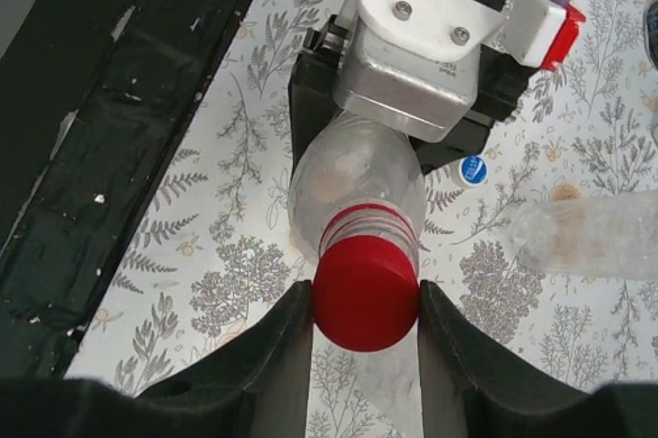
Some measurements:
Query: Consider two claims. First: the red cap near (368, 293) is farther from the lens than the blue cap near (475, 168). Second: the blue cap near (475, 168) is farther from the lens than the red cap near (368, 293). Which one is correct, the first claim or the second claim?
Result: the second claim
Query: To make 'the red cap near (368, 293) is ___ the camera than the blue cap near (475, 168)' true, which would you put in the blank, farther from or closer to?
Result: closer to
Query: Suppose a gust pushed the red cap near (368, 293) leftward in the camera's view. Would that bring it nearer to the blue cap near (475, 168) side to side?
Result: no
